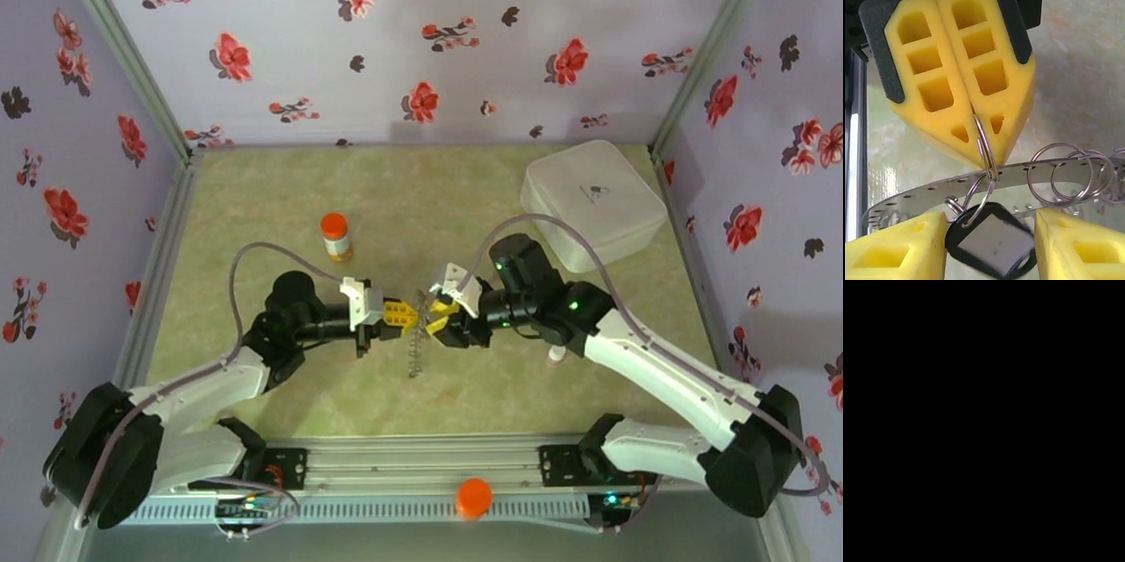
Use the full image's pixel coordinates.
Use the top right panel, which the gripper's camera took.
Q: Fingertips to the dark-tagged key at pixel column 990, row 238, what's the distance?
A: about 0.4 cm
